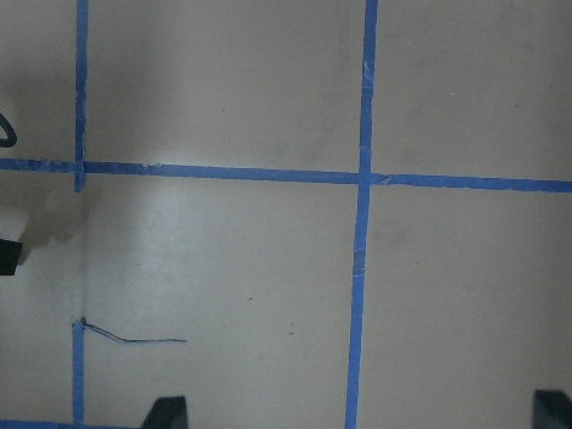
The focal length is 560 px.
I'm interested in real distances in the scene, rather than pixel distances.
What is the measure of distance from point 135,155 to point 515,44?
33.2 cm

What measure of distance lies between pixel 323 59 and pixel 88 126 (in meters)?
0.209

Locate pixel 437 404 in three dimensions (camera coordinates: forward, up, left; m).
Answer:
(0.495, -0.167, -0.133)

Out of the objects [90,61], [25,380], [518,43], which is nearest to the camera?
[518,43]

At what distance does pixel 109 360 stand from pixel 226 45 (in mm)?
295

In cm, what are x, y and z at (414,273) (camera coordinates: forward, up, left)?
(48.2, -5.1, -11.0)

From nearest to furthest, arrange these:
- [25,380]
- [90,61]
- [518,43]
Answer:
[518,43]
[90,61]
[25,380]

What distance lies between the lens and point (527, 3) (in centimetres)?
44.5

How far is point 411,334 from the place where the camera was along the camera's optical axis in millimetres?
489

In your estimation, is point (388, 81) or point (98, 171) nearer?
point (388, 81)

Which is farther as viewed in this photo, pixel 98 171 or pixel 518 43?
pixel 98 171

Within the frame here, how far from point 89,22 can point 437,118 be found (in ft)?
0.994

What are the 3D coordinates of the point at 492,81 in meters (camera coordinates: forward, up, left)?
(0.456, 0.111, -0.171)

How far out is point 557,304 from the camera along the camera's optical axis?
474 millimetres

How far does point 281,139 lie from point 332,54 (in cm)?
8.3

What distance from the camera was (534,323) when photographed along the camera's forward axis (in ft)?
1.568

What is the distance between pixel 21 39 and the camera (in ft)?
1.595

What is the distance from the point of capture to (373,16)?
458 mm

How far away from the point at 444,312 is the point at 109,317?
0.295 m

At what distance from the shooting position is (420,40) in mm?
457

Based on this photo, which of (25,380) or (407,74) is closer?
(407,74)

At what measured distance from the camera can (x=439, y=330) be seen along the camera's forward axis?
19.15 inches

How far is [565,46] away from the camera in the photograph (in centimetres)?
44.7
